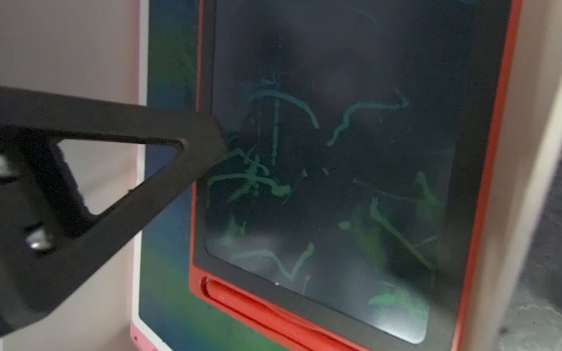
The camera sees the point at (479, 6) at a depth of 0.082 metres.
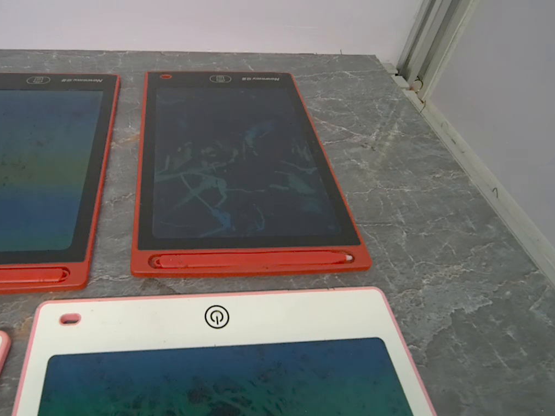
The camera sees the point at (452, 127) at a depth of 0.410 metres.
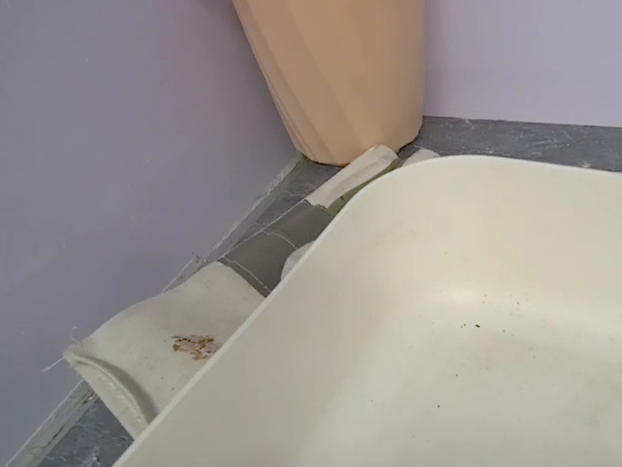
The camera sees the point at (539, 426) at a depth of 0.196 metres.
